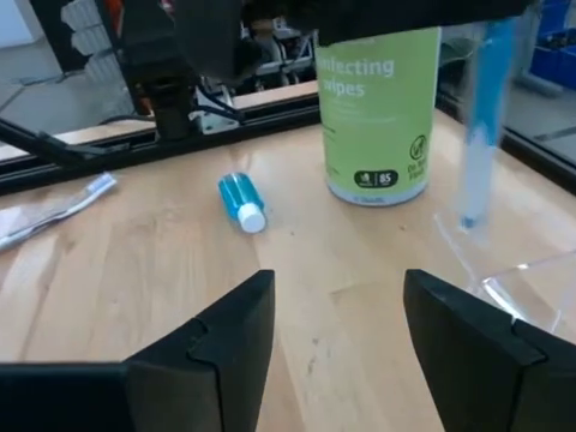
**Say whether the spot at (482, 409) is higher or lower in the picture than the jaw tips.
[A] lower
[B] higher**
A

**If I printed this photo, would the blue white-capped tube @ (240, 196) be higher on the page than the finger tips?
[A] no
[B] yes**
B

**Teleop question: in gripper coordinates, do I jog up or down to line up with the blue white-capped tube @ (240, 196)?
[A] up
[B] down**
B

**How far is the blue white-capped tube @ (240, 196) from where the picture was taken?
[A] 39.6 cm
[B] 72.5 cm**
A

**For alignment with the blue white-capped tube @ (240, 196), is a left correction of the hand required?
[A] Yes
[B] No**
A

